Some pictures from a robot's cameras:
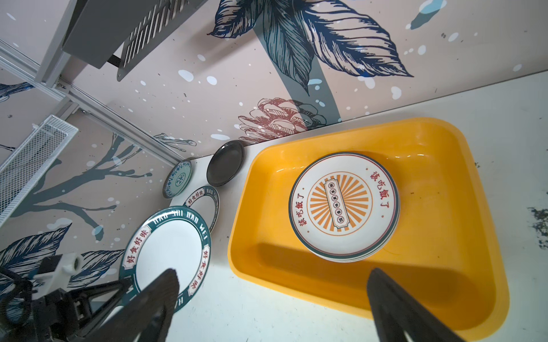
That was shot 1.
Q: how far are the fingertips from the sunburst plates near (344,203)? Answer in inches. Approx. 10.3 inches.
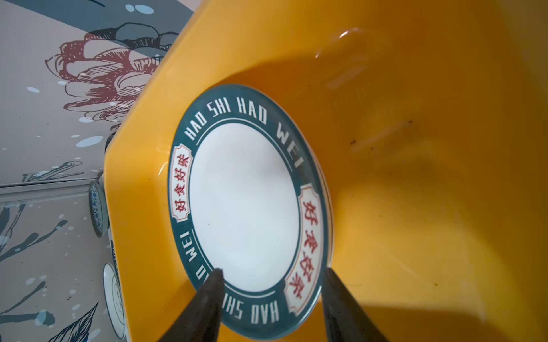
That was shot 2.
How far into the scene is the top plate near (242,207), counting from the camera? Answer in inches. Approx. 6.3 inches.
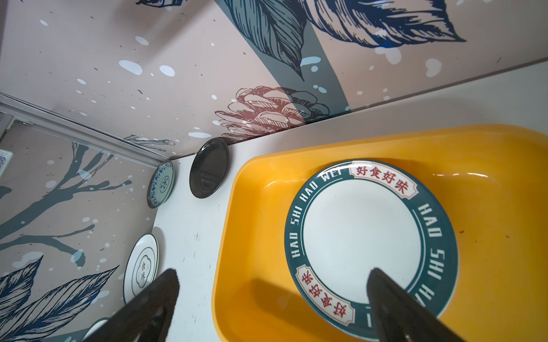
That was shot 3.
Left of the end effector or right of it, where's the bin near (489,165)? Right.
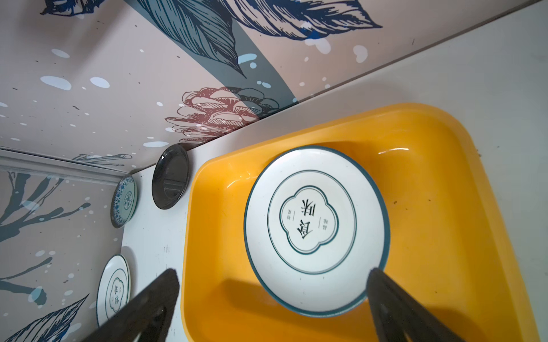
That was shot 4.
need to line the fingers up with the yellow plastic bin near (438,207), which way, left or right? Right.
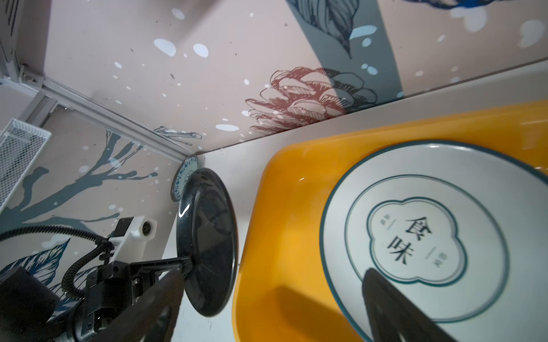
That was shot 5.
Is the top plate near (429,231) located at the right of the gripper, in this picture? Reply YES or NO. YES.
